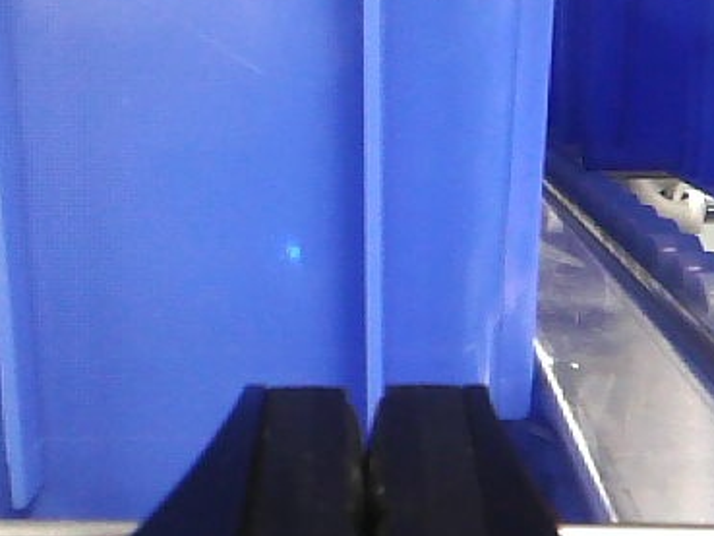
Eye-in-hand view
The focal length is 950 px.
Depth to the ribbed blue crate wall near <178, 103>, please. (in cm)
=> 17.9 cm
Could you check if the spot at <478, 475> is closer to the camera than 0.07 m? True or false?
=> false
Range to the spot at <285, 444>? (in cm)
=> 9.7 cm
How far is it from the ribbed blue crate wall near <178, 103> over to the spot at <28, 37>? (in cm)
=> 2.9 cm
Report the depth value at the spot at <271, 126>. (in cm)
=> 18.3 cm
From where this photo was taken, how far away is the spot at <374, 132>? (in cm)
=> 16.6 cm
